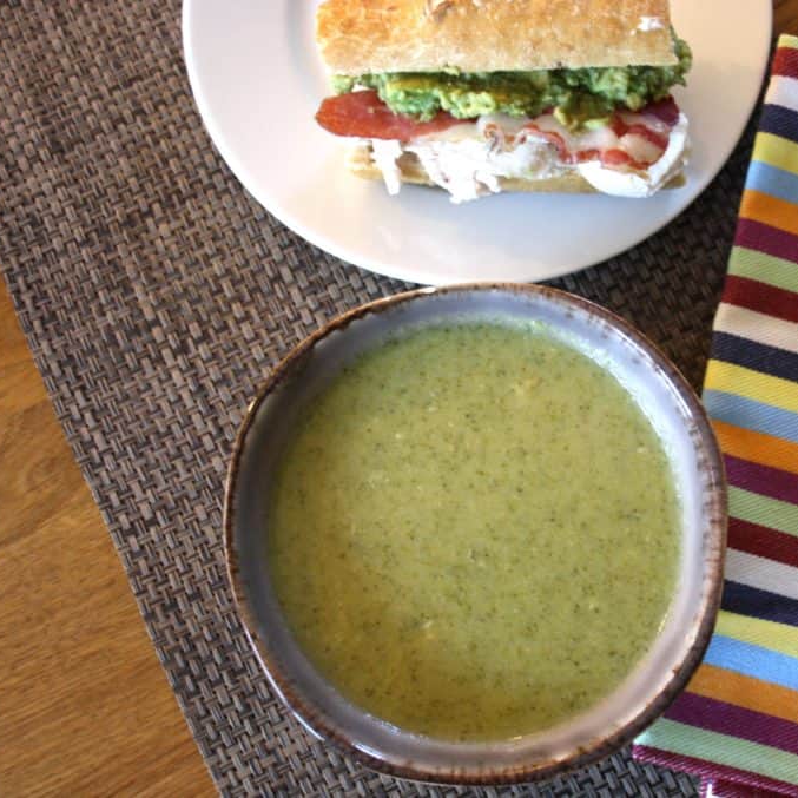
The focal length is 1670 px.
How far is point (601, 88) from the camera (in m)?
0.528
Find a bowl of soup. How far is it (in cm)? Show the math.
Position in the image: (474, 534)
Opposite edges: (243, 421), (706, 642)
Size in pixels = √((706 − 243)² + (642 − 421)²) = 513 px
Real size ≈ 14.8 cm
Depth = focal length × real size / size in pixels = 1670 × 14.8 / 513 = 48.2 cm
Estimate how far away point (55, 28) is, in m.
0.562
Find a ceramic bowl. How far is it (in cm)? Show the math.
Position in the image: (692, 569)
Opposite edges: (225, 508), (720, 559)
Size in pixels = √((720 − 225)² + (559 − 508)²) = 498 px
Real size ≈ 14.1 cm
Depth = focal length × real size / size in pixels = 1670 × 14.1 / 498 = 47.3 cm
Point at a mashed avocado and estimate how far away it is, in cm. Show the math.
Position in the image: (527, 91)
Opposite edges: (336, 91), (684, 81)
Size in pixels = √((684 − 336)² + (91 − 81)²) = 348 px
Real size ≈ 10.9 cm
Depth = focal length × real size / size in pixels = 1670 × 10.9 / 348 = 52.3 cm
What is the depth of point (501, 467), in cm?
48.4
